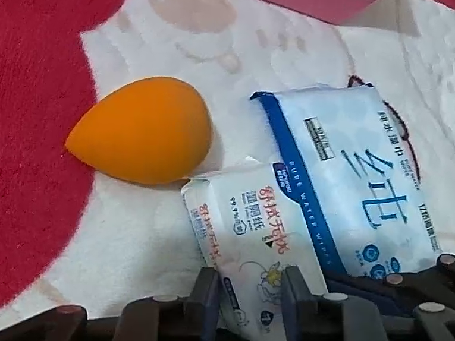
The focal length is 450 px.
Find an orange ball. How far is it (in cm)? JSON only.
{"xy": [150, 131], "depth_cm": 15.4}
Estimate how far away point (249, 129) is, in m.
0.21
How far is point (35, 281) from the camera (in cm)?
13.7
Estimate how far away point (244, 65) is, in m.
0.22
